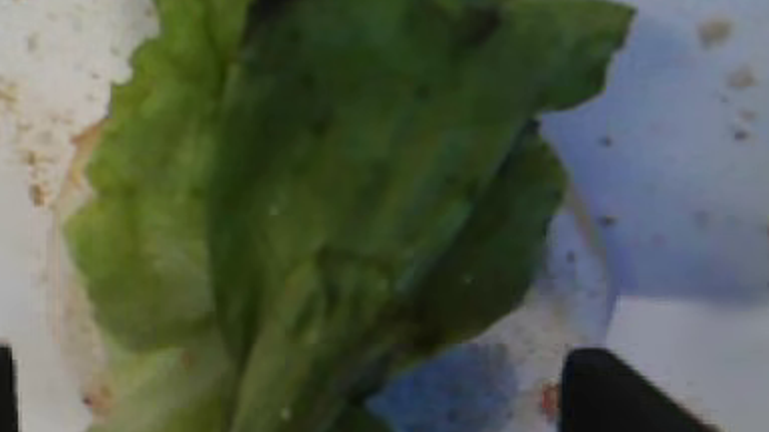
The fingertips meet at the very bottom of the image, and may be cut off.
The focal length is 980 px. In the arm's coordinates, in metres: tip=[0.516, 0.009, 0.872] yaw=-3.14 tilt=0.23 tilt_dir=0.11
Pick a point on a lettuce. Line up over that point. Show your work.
Lettuce: pixel (326, 284)
Going straight down, the gripper lands at: (289, 423)
Error right in the picture ≈ 0.005 m
Error up in the picture ≈ 0.022 m
Picture right, in the arm's axes = (cos(yaw), sin(yaw)) = (cos(-3.14), sin(-3.14)) = (-1.000, -0.002)
Picture up, in the arm's axes = (-sin(yaw), cos(yaw)) = (0.002, -1.000)
Move = error right · picture right + error up · picture up = 0.005 · (-1.000, -0.002) + 0.022 · (0.002, -1.000) = (-0.005, -0.022) m
Goal = tip + move = (0.516, 0.009) + (-0.005, -0.022) = (0.511, -0.013) m
Distance to move = √((-0.005)² + (-0.022)²) = 0.023 m
Lined up already (within 0.02 m)? 0.023 ≥ 0.02, so no
